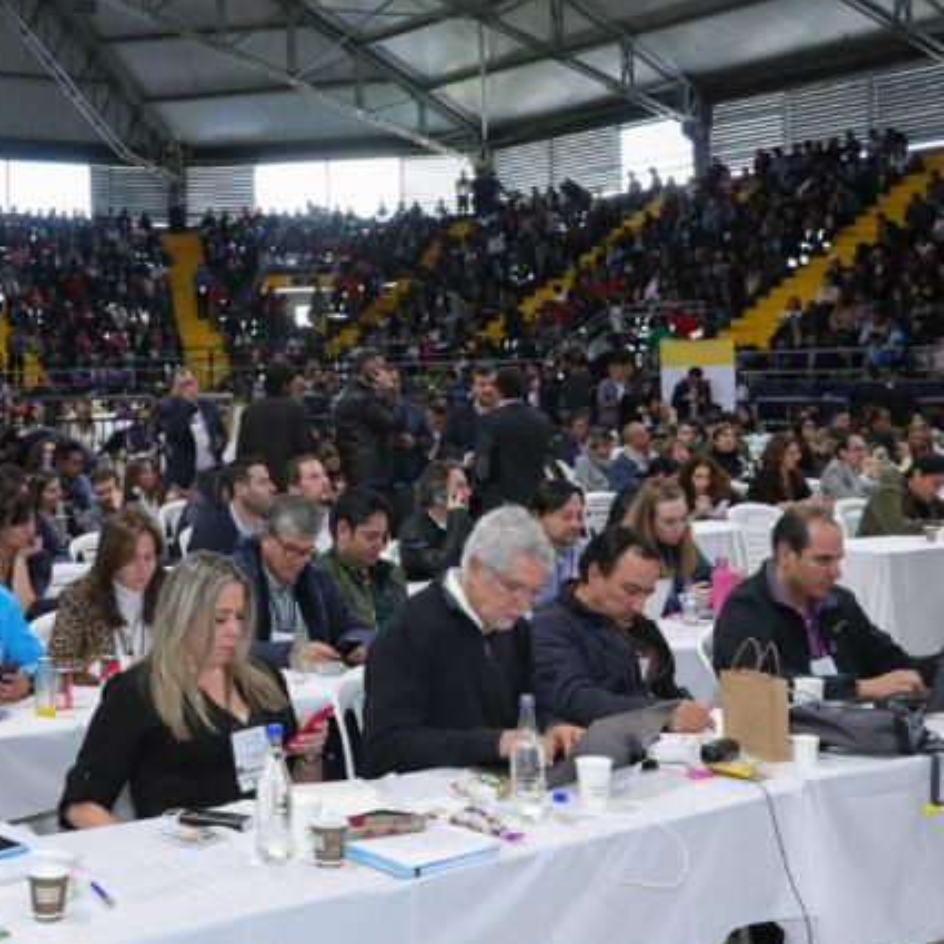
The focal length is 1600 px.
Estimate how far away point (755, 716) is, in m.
3.81
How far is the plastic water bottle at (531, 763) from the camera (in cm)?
346.1
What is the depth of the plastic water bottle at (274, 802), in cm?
323.7
